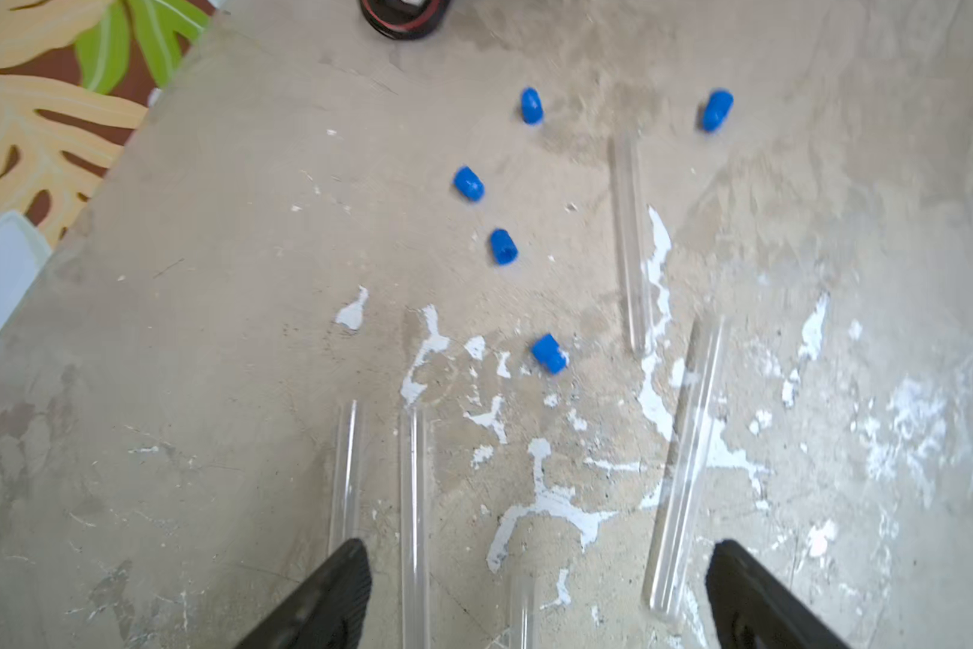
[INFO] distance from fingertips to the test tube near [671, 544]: 14.4 cm
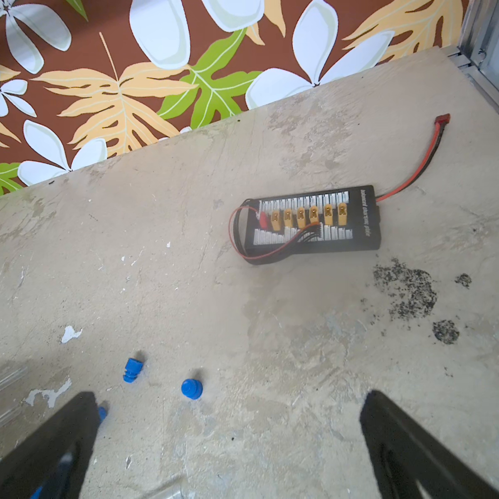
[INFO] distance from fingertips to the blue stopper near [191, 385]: 18.3 cm
